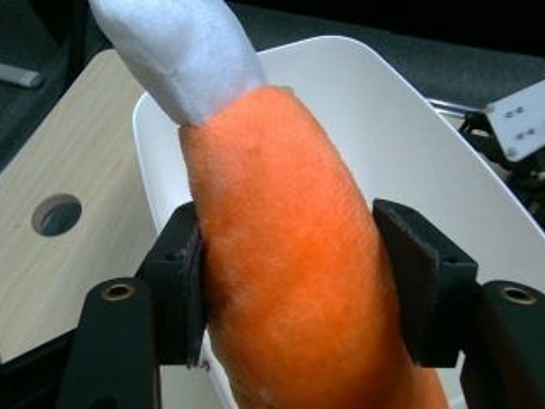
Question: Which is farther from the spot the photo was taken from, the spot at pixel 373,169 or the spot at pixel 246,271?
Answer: The spot at pixel 373,169.

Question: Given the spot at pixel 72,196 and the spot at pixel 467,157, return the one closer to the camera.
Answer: The spot at pixel 467,157.

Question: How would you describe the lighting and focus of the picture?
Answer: Adequately lit, slightly soft focus, with a dark background

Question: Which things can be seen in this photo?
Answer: Orange and white plush object, white bin, black gripper jaws, wooden surface with a hole

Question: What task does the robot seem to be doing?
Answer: Moving a soft item into or out of a container

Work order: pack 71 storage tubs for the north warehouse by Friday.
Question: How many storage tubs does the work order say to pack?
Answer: The work order says to pack 71 storage tubs.

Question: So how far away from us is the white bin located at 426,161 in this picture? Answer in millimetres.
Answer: 265 mm.

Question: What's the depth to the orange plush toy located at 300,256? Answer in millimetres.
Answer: 81 mm.

